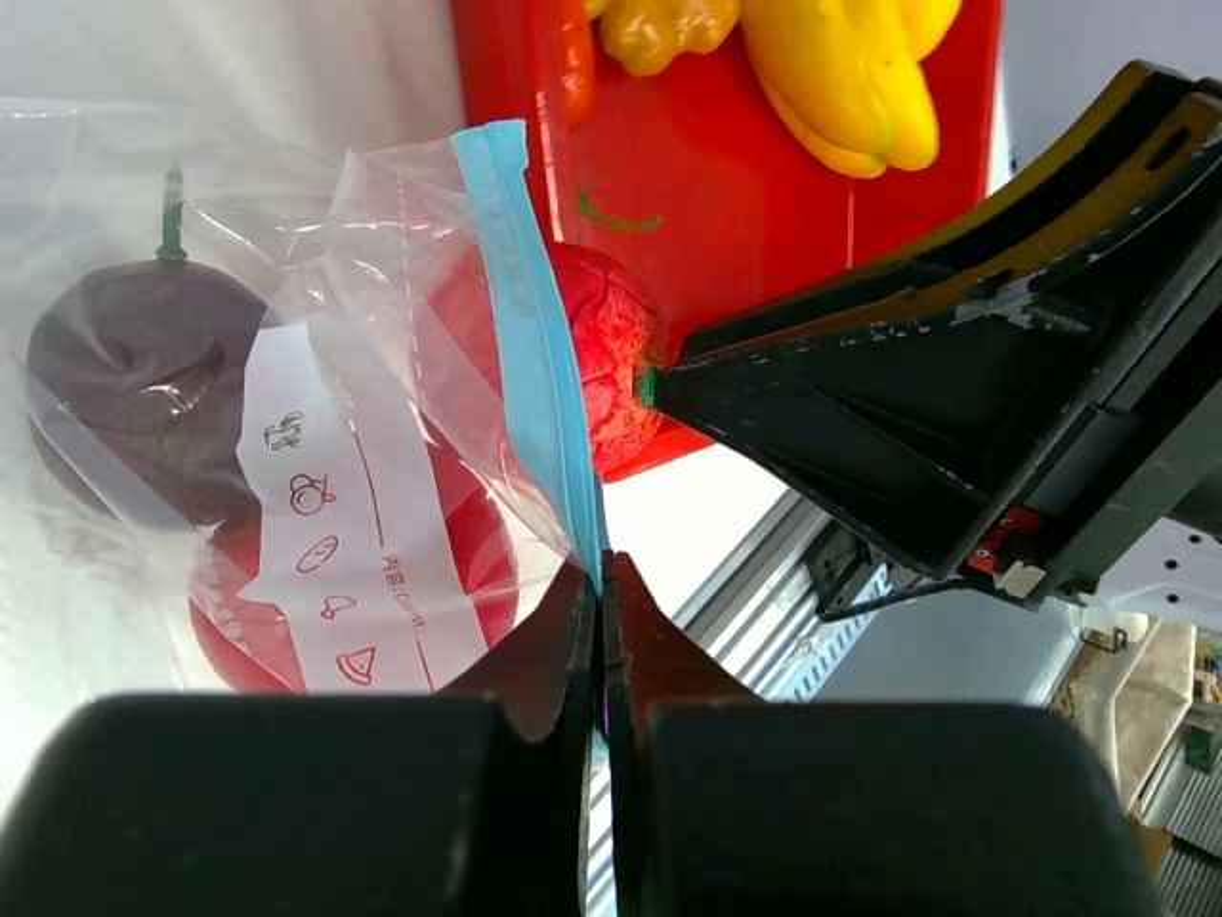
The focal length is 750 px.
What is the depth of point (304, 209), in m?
0.240
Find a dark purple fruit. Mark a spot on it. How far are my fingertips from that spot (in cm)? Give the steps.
Where the fingertips would meet: at (604, 562), depth ~ 14.9 cm
Dark purple fruit: at (142, 352), depth ~ 21.3 cm
Ahead = object depth - fingertip depth = 21.3 - 14.9 = 6.4 cm
Right of the fingertips ~ -13.4 cm
Down from the fingertips ~ -5.2 cm
Total distance = sqrt(ahead**2 + right**2 + down**2) = sqrt(6.4**2 + (-13.4)**2 + (-5.2)**2) = 15.7 cm
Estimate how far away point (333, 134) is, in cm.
26.2
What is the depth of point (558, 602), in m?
0.109
